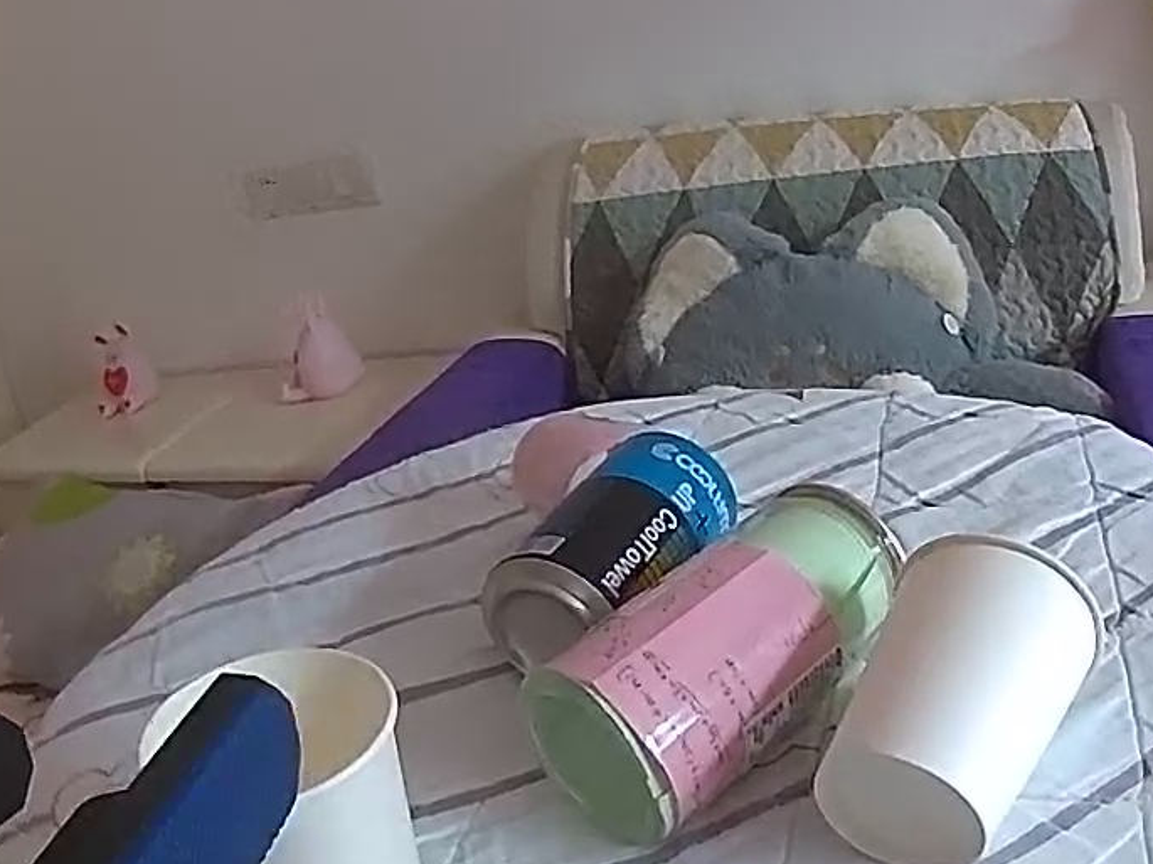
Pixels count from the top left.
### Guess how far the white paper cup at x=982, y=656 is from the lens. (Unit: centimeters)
Roughly 28.1 cm.

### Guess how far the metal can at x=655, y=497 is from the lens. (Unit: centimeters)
Roughly 41.2 cm.

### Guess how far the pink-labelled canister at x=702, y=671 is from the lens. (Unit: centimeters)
Roughly 30.4 cm.

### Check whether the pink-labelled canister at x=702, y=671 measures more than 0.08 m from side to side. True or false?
False.

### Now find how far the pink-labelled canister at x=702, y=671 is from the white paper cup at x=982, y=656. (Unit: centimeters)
Roughly 8.3 cm.

